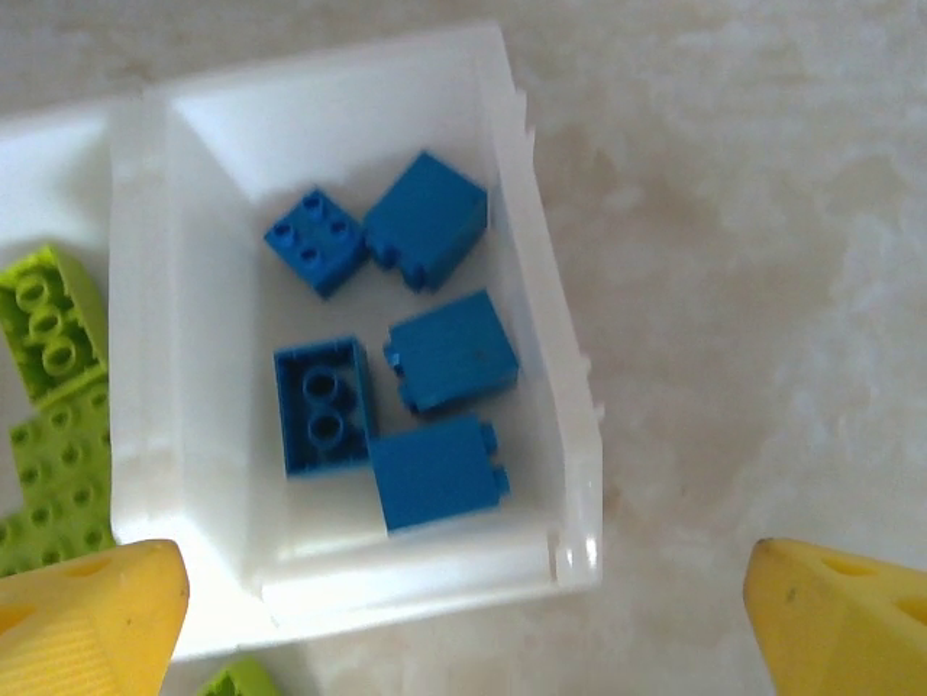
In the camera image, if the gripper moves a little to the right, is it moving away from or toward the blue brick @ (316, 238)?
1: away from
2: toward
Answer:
1
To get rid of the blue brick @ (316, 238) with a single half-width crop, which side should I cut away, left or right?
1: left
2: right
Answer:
1
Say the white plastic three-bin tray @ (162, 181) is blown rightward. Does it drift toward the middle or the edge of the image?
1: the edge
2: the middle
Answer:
2
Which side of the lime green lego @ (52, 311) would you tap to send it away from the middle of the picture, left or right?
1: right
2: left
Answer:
1
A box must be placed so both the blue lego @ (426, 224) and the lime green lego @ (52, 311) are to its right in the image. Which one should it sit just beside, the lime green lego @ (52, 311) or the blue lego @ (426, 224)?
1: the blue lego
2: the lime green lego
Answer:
2
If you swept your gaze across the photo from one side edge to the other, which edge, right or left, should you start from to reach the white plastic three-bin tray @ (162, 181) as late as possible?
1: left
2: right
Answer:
2
